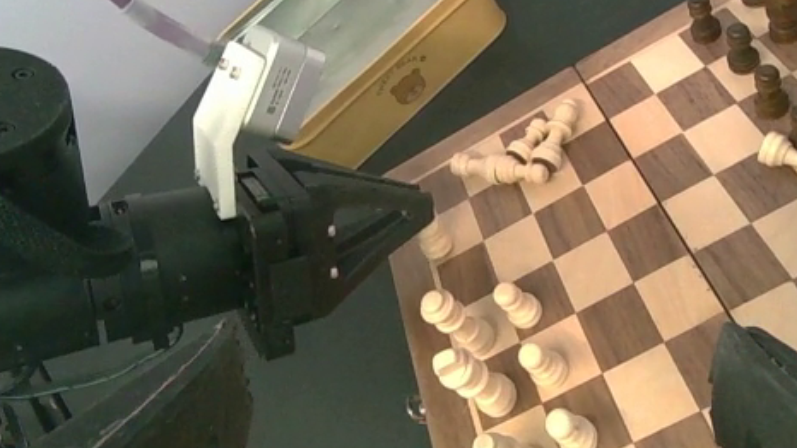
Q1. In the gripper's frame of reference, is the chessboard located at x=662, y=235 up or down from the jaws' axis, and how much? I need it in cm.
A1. Down by 11 cm

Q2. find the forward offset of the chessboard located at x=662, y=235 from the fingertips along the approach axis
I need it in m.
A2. 0.19 m

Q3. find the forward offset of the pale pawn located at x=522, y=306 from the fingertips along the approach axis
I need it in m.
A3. 0.17 m

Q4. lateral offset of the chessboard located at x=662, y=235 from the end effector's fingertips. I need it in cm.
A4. Right by 9 cm

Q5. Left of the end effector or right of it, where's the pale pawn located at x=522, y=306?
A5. Right

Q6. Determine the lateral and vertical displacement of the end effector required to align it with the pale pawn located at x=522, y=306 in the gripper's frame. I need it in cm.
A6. Right by 2 cm; down by 13 cm

